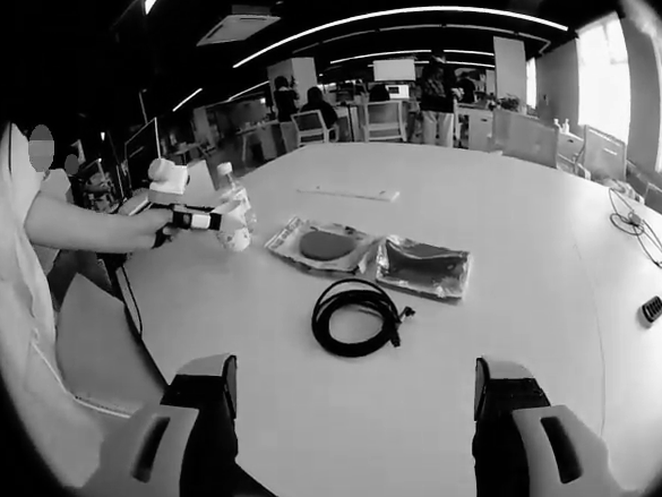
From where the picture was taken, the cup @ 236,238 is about 43 cm away.
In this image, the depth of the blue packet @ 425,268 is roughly 33 cm.
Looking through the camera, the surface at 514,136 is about 130 cm away.
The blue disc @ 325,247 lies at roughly 42 cm from the camera.
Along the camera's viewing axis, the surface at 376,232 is 45 cm out.
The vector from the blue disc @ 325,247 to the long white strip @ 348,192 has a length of 25 cm.
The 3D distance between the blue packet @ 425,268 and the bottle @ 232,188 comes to 40 cm.
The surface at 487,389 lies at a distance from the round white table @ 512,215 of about 52 cm.
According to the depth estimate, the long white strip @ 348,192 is 62 cm from the camera.
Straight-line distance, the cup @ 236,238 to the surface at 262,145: 445 cm.
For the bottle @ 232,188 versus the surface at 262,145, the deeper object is the surface at 262,145.
